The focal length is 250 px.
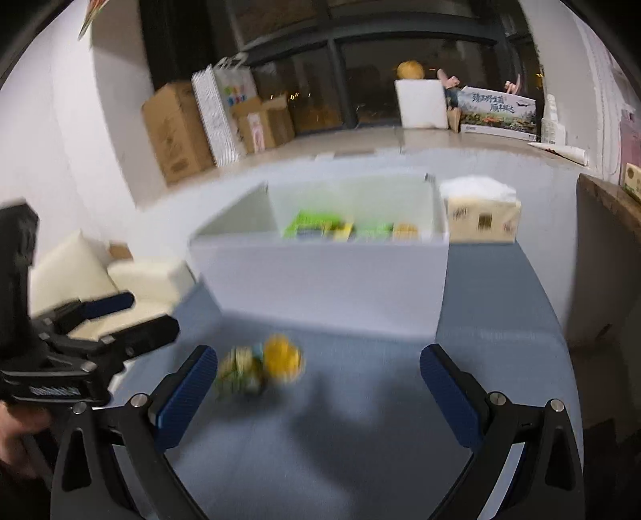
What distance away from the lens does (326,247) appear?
199mm

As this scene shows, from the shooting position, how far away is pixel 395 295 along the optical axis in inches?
8.12

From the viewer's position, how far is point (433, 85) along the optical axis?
0.543 meters

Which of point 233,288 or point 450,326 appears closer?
point 450,326

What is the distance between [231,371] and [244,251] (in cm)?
11.9

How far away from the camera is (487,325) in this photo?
222mm

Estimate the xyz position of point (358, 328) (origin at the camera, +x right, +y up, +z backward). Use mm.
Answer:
(45, -54, -255)

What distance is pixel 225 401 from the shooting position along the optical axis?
0.222 metres

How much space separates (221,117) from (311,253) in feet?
2.662

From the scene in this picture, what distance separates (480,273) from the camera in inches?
11.29

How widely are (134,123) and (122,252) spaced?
2.098 ft

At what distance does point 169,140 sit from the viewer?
0.711 metres

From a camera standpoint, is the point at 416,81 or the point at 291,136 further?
the point at 291,136

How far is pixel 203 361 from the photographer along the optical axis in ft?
0.298

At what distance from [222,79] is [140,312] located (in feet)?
3.227

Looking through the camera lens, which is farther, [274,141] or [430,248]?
[274,141]

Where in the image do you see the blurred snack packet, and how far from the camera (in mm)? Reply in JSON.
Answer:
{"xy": [257, 367], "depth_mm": 226}

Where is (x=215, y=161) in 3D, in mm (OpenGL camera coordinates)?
(-388, 447, -821)
